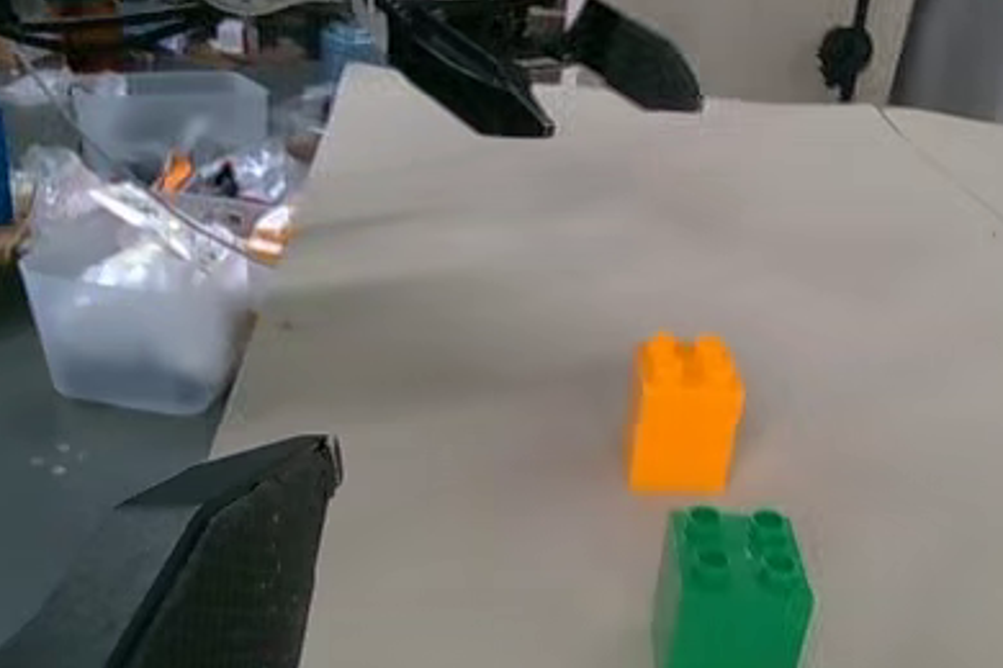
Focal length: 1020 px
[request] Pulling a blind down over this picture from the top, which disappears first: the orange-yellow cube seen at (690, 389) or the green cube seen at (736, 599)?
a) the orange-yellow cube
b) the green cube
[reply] a) the orange-yellow cube
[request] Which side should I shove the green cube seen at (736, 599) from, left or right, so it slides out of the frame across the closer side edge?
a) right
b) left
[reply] b) left
